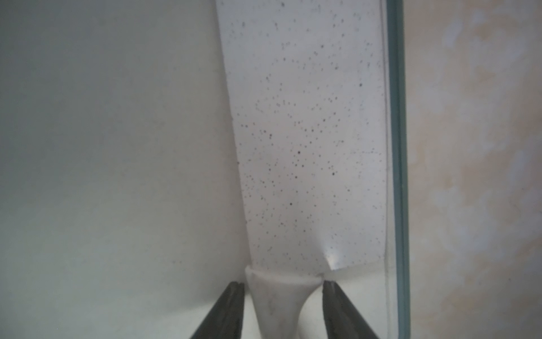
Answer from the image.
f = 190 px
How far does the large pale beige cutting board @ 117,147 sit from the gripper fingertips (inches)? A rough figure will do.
4 inches
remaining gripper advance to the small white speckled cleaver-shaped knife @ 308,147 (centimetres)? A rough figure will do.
2 centimetres
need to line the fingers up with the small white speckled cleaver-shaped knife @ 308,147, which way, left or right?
right
